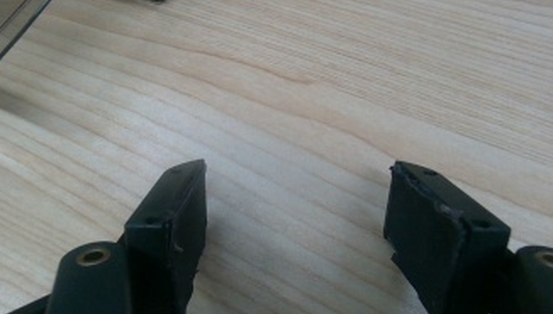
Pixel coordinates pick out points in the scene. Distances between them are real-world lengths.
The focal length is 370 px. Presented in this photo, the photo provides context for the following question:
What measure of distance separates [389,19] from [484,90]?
63 millimetres

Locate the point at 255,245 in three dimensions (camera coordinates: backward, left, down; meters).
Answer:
(-0.144, 0.008, 0.035)

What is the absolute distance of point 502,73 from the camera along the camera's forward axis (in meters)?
0.187

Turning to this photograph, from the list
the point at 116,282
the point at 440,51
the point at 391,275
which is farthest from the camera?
the point at 440,51

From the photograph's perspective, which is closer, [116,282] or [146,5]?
[116,282]

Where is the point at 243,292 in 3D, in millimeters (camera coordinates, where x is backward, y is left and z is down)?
(-135, 12, 51)

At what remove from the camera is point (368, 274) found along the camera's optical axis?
0.454ft

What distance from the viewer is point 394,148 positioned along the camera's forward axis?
0.545ft

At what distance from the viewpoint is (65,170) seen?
0.160 metres

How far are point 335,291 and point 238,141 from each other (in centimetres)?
7.6

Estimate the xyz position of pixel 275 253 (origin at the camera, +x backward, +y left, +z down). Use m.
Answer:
(-0.142, 0.000, 0.038)

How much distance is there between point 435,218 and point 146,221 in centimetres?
6.4

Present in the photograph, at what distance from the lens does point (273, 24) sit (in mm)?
205

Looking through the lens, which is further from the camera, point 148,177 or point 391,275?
point 148,177

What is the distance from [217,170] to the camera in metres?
0.160

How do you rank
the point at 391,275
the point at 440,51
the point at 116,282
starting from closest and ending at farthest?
the point at 116,282 → the point at 391,275 → the point at 440,51

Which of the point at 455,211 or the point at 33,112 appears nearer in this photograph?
the point at 455,211

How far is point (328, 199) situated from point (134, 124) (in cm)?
9.6

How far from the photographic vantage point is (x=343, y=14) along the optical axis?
0.685ft

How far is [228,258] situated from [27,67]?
151 millimetres

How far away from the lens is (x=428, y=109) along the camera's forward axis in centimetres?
17.6

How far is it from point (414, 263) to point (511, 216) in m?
0.081

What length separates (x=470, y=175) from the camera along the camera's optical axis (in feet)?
0.523
